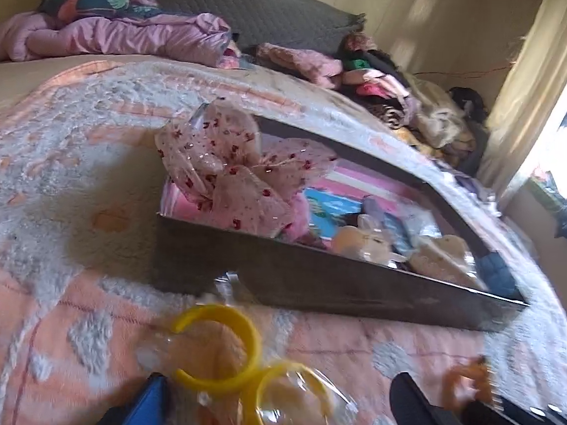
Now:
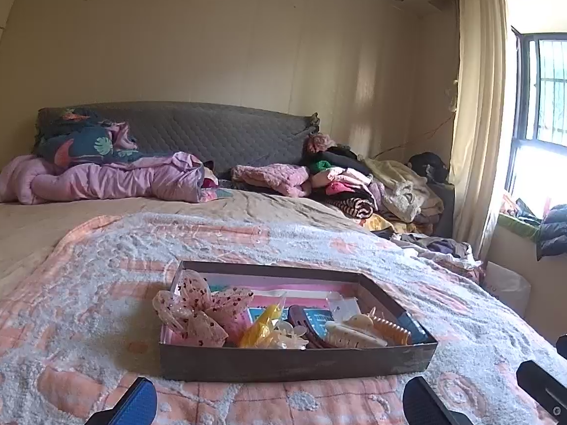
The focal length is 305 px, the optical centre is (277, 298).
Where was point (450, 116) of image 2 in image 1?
[506, 66]
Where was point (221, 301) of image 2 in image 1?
[279, 157]
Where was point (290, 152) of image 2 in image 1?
[326, 43]
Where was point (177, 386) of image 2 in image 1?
[180, 306]
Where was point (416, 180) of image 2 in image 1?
[454, 110]
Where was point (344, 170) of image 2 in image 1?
[382, 74]
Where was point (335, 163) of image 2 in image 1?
[374, 65]
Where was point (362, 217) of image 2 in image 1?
[390, 127]
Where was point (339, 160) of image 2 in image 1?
[378, 64]
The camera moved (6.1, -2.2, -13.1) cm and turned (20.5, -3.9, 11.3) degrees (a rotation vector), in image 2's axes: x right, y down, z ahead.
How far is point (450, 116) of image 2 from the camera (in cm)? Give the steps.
In image 1: (506, 66)
Lens distortion: too large to triangulate
Estimated depth ≈ 167.9 cm
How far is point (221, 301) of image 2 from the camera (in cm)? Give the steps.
In image 1: (279, 157)
Lens distortion: too large to triangulate
Estimated depth ≈ 31.3 cm
